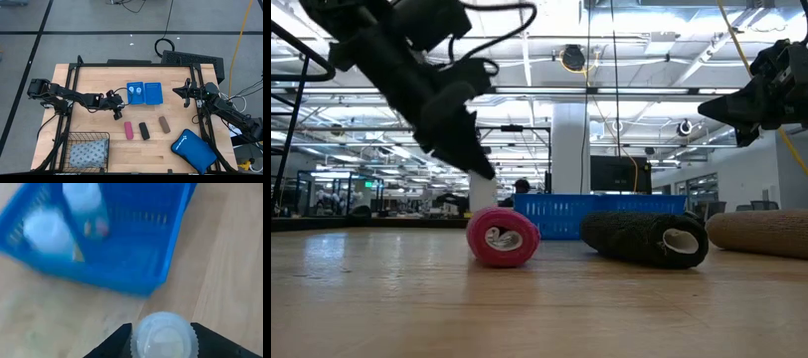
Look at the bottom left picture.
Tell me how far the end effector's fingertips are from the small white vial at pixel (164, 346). 2.5 centimetres
